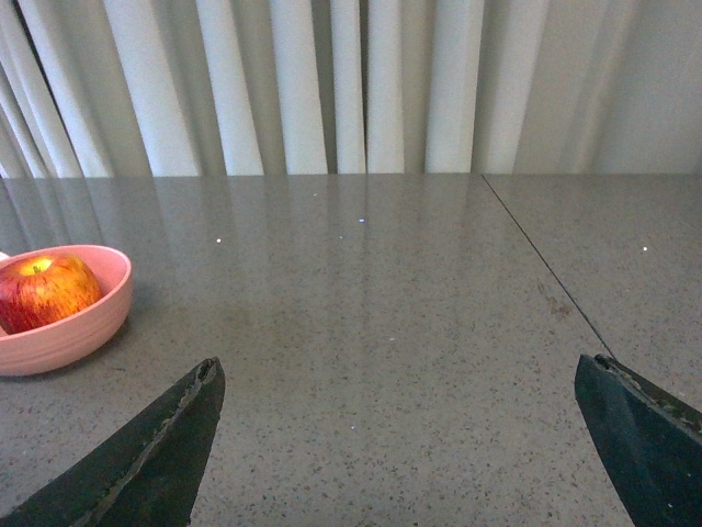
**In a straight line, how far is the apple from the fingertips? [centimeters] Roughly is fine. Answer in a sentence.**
The apple is 32 centimetres away.

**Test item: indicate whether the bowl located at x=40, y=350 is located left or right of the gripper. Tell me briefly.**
Left, I think.

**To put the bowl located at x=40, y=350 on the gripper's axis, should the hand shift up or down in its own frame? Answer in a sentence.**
Move down.

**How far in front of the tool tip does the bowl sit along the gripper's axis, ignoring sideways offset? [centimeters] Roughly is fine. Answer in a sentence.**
I'd say 15 centimetres.

